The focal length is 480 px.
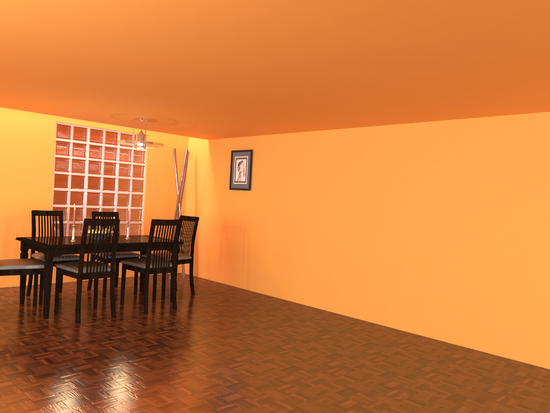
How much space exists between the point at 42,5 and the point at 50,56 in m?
0.77

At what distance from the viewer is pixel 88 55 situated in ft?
8.05

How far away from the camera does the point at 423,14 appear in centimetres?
170

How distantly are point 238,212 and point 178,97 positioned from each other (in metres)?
2.23

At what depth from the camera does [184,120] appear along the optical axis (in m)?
4.47

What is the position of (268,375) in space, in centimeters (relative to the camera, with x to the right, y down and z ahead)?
(-4, 98, 277)

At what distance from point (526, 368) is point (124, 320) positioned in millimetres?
2931

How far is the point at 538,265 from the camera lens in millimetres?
3228

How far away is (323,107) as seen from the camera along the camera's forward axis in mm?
3472

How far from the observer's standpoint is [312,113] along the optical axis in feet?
12.2

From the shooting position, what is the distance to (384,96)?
3.02m

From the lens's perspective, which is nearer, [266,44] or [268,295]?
[266,44]

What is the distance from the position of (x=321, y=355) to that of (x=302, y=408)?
2.80 ft

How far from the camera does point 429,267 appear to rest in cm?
378

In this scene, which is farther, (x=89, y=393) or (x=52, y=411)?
(x=89, y=393)

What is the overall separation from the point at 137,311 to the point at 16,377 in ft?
5.10

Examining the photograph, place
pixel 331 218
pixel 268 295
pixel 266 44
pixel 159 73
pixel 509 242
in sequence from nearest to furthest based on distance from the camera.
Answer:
pixel 266 44 → pixel 159 73 → pixel 509 242 → pixel 331 218 → pixel 268 295

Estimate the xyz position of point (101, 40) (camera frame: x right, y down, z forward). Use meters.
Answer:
(-0.80, -0.77, 2.19)

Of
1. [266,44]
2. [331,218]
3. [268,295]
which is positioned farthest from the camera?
[268,295]

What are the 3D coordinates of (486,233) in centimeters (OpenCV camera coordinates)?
(155, 19, 348)

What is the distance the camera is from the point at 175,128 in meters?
5.01

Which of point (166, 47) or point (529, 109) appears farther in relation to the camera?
point (529, 109)

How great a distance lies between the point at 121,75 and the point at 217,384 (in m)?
1.87
